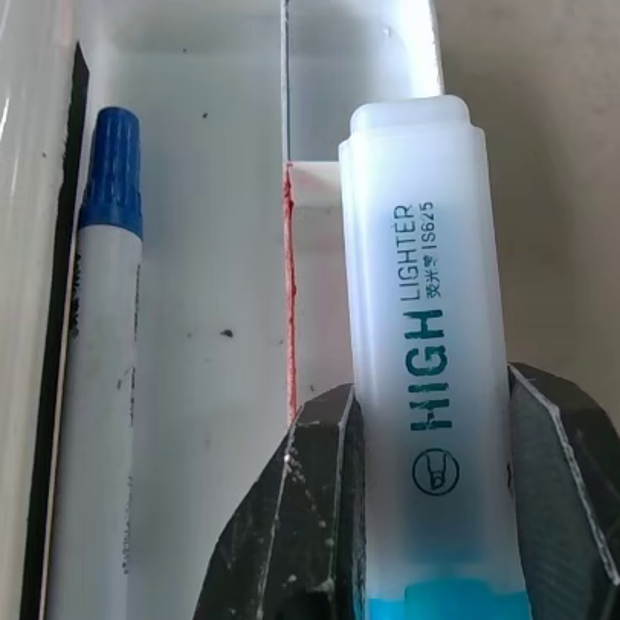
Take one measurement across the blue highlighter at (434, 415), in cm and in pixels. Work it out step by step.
Physical size ≈ 2.3 cm
Edge pixels: (364, 419), (509, 412)
Apparent size = √((509 - 364)² + (419 - 412)²) = 145 px
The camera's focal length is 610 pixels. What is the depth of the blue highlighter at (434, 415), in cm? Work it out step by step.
Depth = focal length · physical size / apparent size = 610 · 2.3 / 145 = 9.7 cm
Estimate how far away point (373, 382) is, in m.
0.097
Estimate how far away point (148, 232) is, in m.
0.129
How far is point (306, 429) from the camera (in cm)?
8.3
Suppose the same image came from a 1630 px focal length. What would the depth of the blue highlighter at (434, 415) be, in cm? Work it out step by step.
Depth = focal length · physical size / apparent size = 1630 · 2.3 / 145 = 25.9 cm
